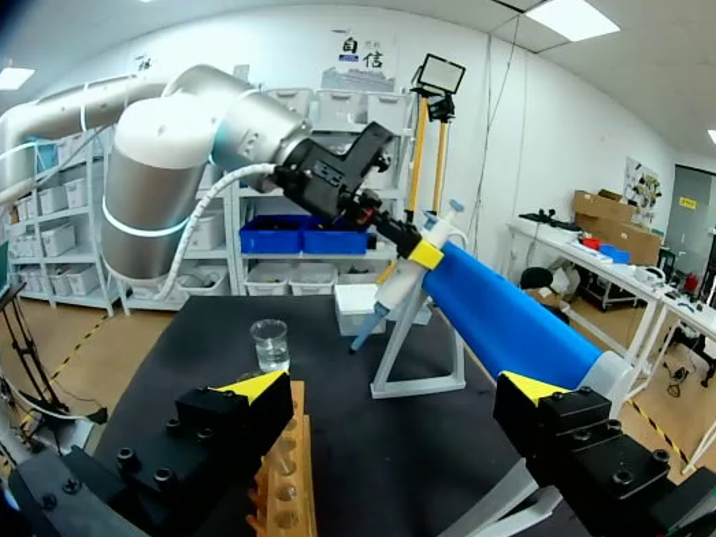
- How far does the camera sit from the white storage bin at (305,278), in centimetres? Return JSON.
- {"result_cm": 204}
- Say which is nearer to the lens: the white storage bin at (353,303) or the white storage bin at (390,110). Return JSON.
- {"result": "white storage bin at (353,303)"}
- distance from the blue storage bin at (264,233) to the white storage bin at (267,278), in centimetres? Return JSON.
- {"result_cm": 41}
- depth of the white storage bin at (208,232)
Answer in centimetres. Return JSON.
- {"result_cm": 165}
